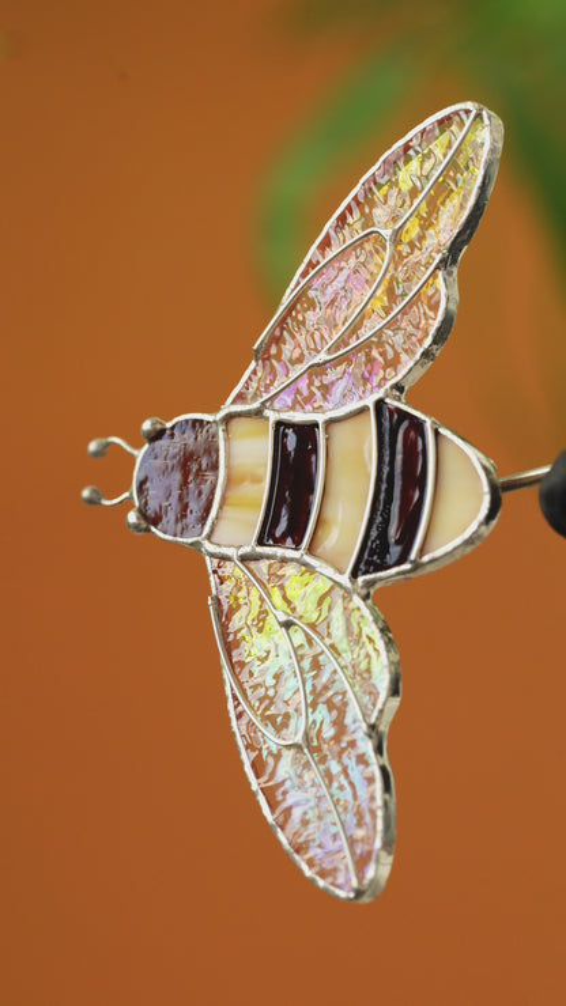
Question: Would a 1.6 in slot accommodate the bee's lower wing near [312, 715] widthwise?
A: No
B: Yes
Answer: B

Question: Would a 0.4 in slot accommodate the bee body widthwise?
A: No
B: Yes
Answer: A

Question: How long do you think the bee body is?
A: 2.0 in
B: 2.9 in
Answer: A

